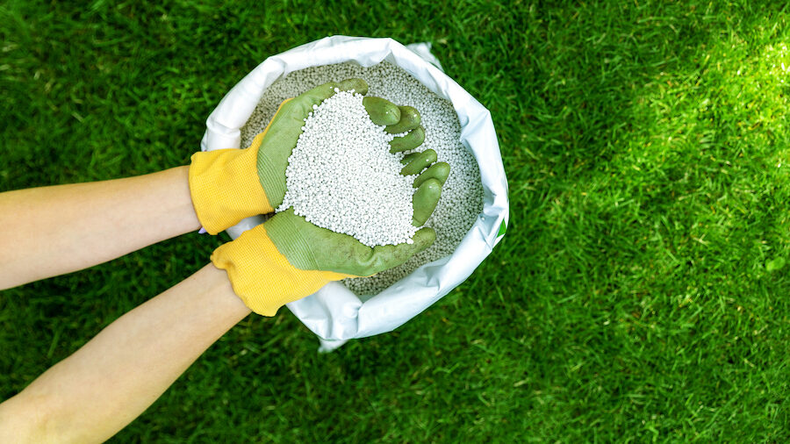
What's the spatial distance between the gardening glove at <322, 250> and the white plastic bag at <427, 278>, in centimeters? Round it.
About 11 centimeters.
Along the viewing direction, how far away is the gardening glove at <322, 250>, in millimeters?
Somewhere near 542 millimeters.
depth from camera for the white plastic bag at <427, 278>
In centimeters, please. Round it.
Its depth is about 58 centimeters.
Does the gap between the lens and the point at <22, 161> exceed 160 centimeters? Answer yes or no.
no
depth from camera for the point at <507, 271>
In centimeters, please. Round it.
It's about 70 centimeters away.
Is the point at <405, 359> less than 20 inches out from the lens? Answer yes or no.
no
